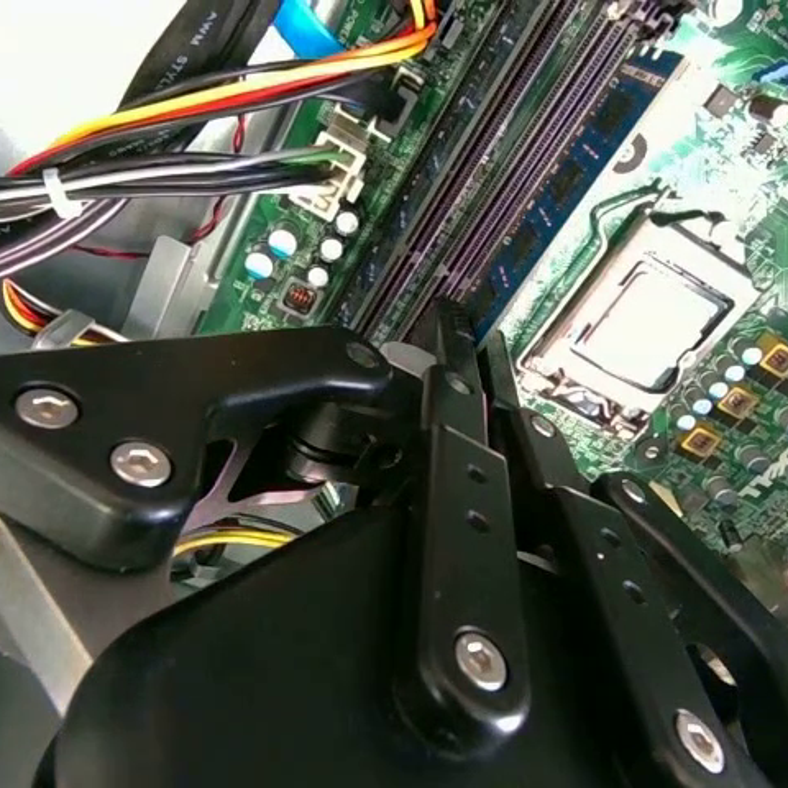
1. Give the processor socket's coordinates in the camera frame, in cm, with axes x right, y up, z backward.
(7.2, 2.5, -19.2)
